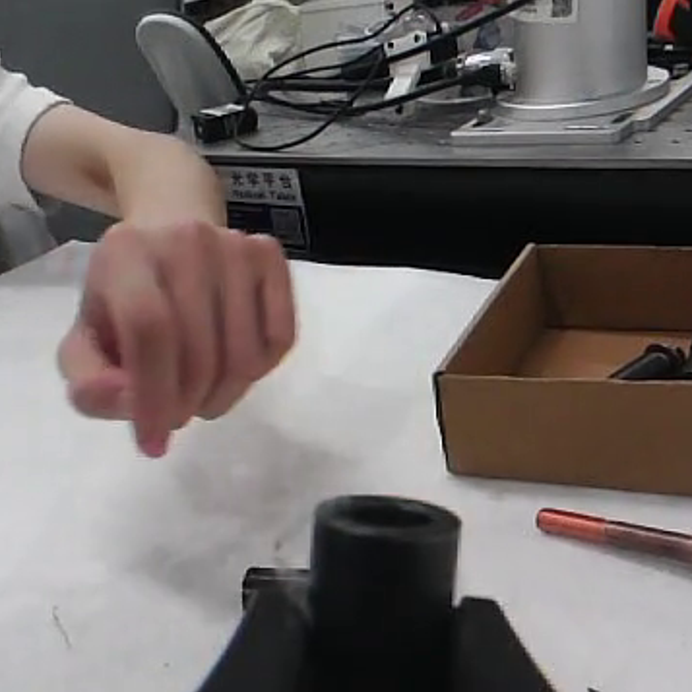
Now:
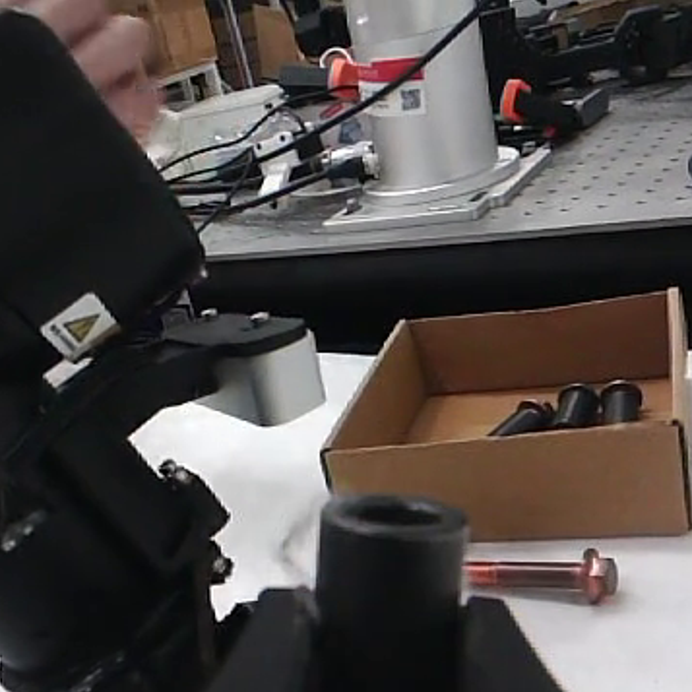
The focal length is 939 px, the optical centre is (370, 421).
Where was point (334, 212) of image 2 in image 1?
[463, 122]
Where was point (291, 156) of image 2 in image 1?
[423, 58]
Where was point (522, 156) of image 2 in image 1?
[673, 78]
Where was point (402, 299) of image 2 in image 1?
[530, 221]
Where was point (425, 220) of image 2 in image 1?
[561, 138]
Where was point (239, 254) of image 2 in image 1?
[359, 159]
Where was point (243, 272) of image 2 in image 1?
[362, 177]
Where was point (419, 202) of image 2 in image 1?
[556, 119]
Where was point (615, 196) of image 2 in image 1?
out of view
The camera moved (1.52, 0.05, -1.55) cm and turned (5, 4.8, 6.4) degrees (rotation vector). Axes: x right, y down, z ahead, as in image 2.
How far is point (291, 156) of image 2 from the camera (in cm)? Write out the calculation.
In image 1: (423, 58)
Lens distortion: small
Without the rotation = (423, 58) rotated by (-5, -4.8, -6.4) degrees = (309, 150)
Disparity in x = 309 - 291 = 18 px
Pixels from centre = 309 - 370 = -61 px
Depth = (focal length * move right - pixels from centre * move ahead) / disparity = (939 * 1.52 - (-61) * (-1.55)) / 18 = (1427.28 - 94.55) / 18 = 1332.73 / 18 = 74.0 cm
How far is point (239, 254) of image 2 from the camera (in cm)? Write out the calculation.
In image 1: (359, 159)
Lens distortion: small
Without the rotation = (359, 159) rotated by (-5, -4.8, -6.4) degrees = (257, 251)
Disparity in x = 257 - 239 = 18 px
Pixels from centre = 257 - 370 = -113 px
Depth = (focal length * move right - pixels from centre * move ahead) / disparity = (939 * 1.52 - (-113) * (-1.55)) / 18 = (1427.28 - 175.15) / 18 = 1252.13 / 18 = 69.6 cm
